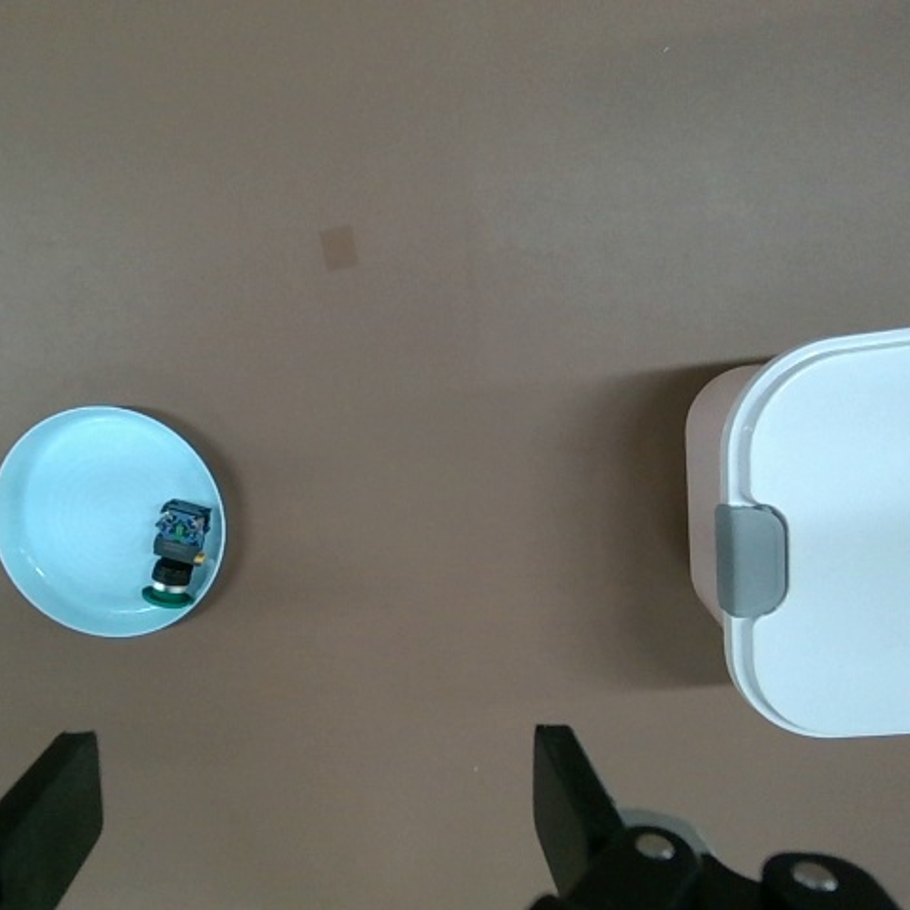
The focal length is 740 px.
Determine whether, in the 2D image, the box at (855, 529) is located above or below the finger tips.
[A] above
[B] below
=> [A] above
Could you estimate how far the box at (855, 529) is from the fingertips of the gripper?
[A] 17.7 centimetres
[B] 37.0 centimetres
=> [B] 37.0 centimetres
